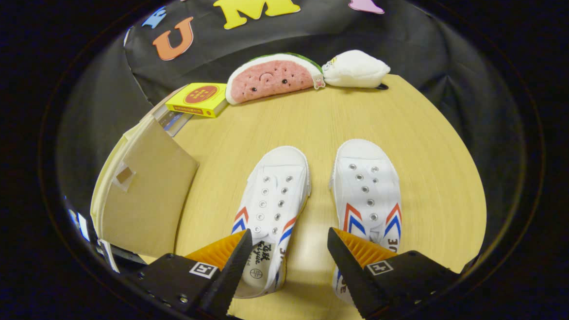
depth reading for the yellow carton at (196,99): 17.8 inches
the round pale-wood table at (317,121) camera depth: 12.5 inches
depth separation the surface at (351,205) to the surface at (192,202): 4.2 inches
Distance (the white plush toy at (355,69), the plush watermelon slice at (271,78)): 8.9 inches
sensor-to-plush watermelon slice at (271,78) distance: 14.7 inches
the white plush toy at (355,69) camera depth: 11.9 inches
